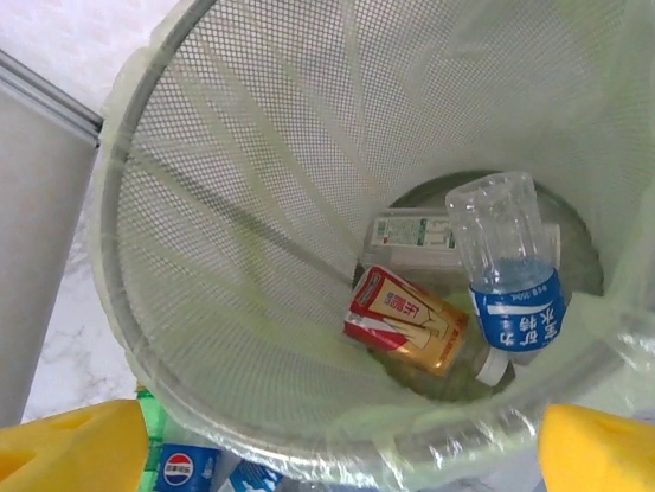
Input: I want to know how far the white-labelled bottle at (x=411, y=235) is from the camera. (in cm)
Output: 39.2 cm
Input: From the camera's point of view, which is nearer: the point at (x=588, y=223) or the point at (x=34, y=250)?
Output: the point at (x=588, y=223)
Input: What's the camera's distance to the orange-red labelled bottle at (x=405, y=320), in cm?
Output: 36.1 cm
